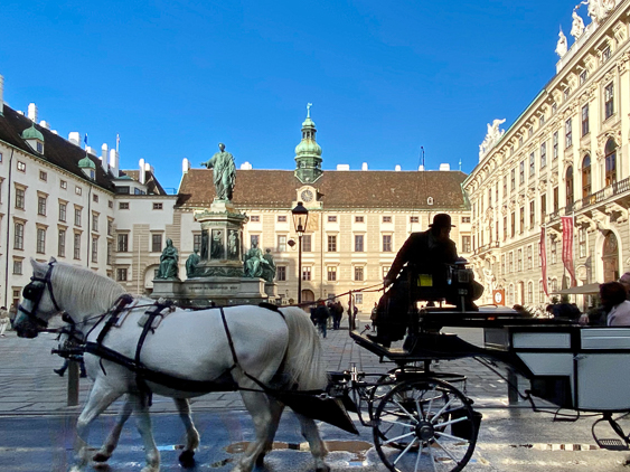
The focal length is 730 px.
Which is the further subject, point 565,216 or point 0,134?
point 0,134

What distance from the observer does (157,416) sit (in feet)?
34.9

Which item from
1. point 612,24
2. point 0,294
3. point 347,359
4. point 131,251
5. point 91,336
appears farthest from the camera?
point 131,251

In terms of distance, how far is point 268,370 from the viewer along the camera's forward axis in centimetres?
659

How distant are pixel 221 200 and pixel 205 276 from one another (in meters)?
3.86

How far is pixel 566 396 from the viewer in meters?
6.19

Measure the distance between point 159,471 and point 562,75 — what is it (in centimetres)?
4291

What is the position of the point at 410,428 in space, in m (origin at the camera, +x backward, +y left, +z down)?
(-6.56, -0.85, 1.70)

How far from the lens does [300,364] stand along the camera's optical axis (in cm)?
674

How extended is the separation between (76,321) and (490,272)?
201ft

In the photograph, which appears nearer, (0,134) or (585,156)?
(585,156)

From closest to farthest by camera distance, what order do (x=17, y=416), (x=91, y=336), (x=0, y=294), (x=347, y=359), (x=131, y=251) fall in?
(x=91, y=336), (x=17, y=416), (x=347, y=359), (x=0, y=294), (x=131, y=251)

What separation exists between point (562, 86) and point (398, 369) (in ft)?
139

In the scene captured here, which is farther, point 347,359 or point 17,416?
point 347,359

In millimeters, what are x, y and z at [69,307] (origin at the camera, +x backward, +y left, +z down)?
(-7189, 2309, 664)

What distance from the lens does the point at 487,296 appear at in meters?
69.4

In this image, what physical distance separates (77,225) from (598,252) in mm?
49818

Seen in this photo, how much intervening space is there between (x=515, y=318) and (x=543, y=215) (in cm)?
4375

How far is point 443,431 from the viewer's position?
640 cm

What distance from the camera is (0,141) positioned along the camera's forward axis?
57.2 metres

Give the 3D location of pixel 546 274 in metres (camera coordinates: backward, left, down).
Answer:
(-46.46, -14.89, 2.48)

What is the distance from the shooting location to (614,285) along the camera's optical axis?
6.93m

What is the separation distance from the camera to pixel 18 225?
197ft
